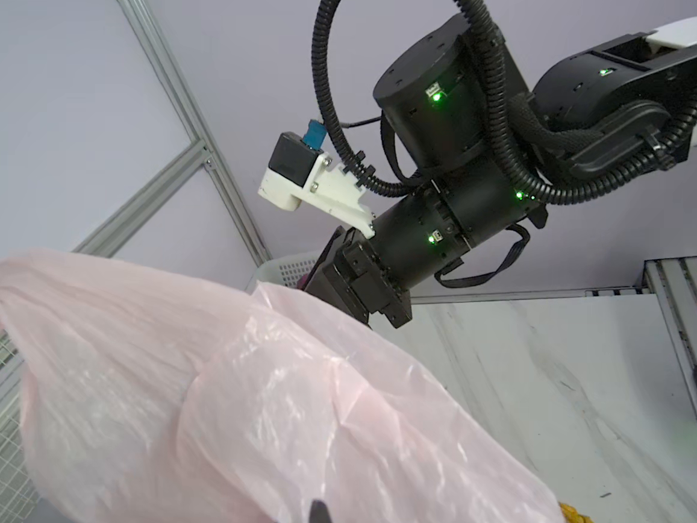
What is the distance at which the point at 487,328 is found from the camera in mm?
733

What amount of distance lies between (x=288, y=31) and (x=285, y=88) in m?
0.083

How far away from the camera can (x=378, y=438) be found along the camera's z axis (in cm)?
10.0

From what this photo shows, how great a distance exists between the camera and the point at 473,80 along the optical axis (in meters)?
0.243

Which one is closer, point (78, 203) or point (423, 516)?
point (423, 516)

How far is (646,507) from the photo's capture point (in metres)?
0.473

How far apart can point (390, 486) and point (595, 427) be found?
22.64 inches

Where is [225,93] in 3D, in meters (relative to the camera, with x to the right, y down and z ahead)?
(-0.229, -0.284, 0.747)

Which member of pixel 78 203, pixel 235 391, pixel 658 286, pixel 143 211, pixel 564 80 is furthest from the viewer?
pixel 658 286

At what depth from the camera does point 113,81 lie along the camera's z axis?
0.638 meters

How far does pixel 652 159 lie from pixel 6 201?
633 millimetres

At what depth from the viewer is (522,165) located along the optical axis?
0.256m

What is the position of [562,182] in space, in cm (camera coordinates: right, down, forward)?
(12.3, -4.2, 25.5)

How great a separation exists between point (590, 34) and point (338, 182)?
1.579ft

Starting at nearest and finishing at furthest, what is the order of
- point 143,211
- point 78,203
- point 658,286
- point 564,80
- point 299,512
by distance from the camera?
point 299,512 < point 564,80 < point 78,203 < point 143,211 < point 658,286

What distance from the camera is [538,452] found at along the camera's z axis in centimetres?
54.8

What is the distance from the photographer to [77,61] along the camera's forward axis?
0.583 m

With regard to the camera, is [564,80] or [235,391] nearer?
[235,391]

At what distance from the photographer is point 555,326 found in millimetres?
693

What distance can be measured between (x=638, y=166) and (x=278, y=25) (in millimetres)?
577

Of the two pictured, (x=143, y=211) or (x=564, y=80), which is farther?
(x=143, y=211)

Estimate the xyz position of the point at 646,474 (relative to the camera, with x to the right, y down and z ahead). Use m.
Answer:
(0.345, 0.235, 0.496)

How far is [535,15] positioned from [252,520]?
25.95 inches
